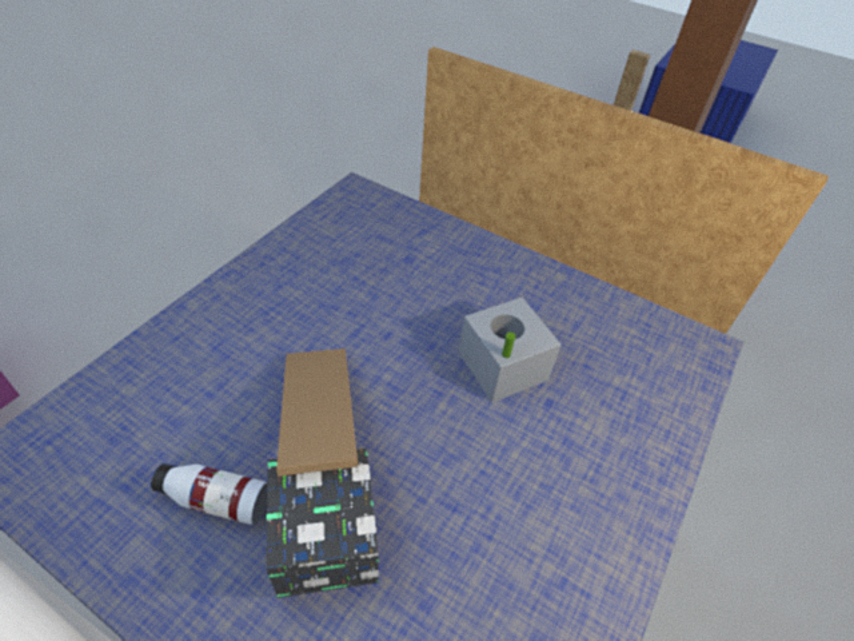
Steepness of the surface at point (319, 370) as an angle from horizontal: 22 degrees
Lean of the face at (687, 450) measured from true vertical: 90 degrees
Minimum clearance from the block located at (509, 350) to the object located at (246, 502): 11.3 in
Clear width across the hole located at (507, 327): 1.7 in
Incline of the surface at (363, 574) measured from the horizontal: 90 degrees
